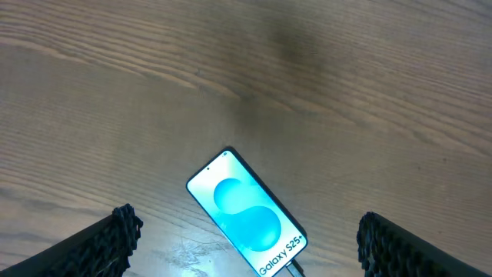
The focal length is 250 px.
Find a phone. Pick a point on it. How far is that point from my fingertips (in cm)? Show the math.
Where the fingertips would meet: pixel (245, 227), depth: about 9.5 cm
Phone: pixel (258, 226), depth: about 30.8 cm
Ahead = object depth - fingertip depth = 30.8 - 9.5 = 21.3 cm
Right of the fingertips: about 1.4 cm
Down from the fingertips: about 7.5 cm
Distance = sqrt(ahead^2 + right^2 + down^2) = sqrt(21.3^2 + 1.4^2 + 7.5^2) = 22.6 cm
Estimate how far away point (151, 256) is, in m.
0.309
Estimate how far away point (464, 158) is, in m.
0.334
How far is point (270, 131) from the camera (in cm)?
33.4
